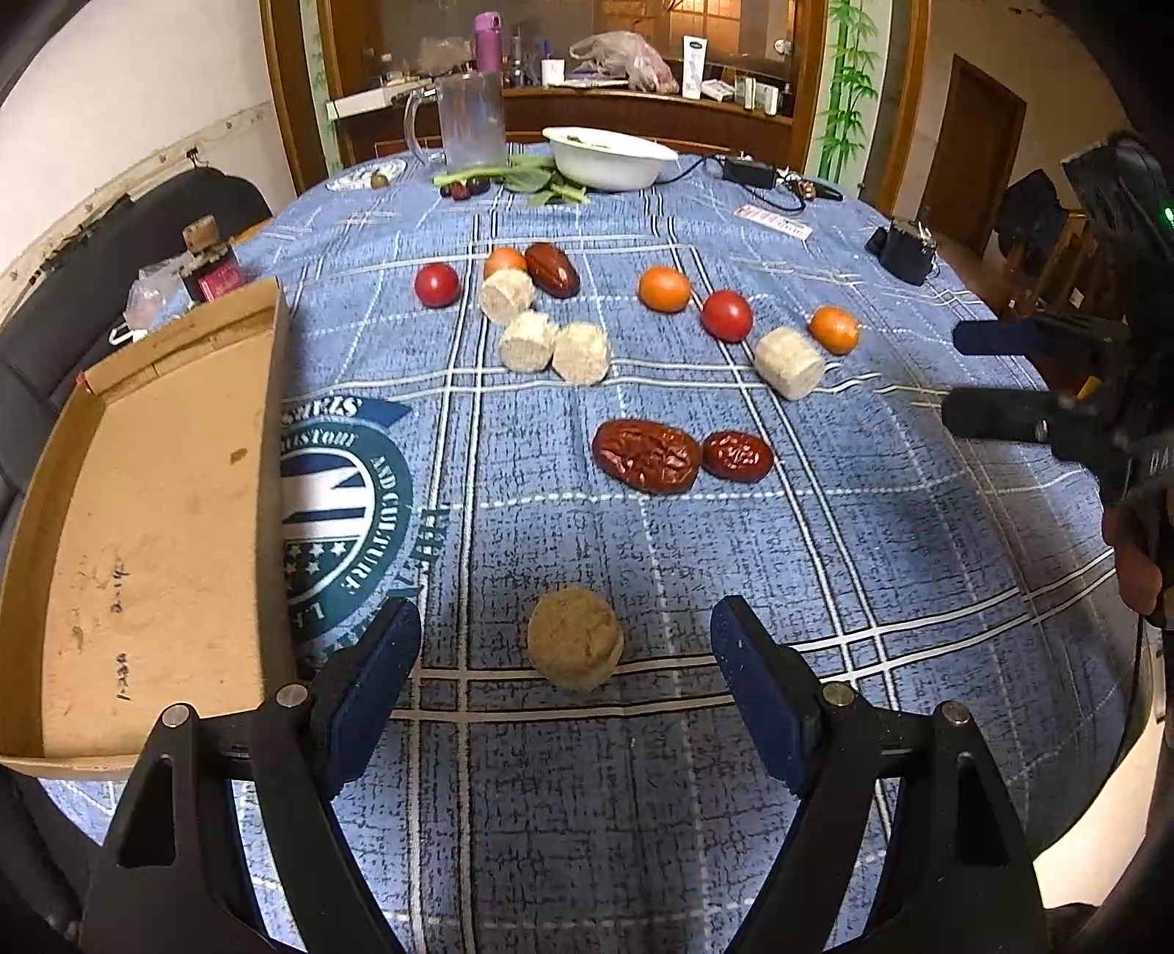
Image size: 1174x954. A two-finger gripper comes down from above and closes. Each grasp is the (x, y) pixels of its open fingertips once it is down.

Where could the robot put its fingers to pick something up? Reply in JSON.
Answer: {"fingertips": [[641, 412], [644, 537]]}

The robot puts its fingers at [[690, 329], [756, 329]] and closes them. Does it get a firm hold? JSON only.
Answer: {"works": true}

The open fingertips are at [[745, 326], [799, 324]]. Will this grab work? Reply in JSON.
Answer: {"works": false, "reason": "finger_hits_object"}

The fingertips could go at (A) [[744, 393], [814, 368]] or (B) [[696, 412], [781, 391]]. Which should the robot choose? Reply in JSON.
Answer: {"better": "A", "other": "finger_hits_object"}

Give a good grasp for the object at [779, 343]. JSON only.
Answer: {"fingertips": [[732, 357], [832, 400]]}

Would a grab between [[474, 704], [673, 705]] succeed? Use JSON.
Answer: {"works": false, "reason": "slips"}

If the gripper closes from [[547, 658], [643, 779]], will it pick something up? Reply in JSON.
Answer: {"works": false, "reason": "finger_hits_object"}

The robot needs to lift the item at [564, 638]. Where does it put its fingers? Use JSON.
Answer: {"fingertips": [[496, 649], [652, 649]]}

